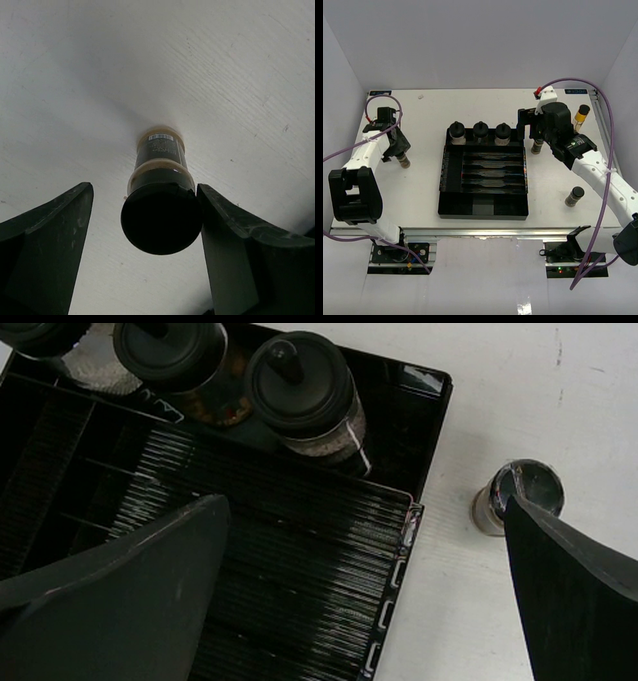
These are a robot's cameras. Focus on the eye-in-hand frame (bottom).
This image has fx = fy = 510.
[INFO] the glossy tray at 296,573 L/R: Left.
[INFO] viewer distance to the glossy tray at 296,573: 0.37 m.
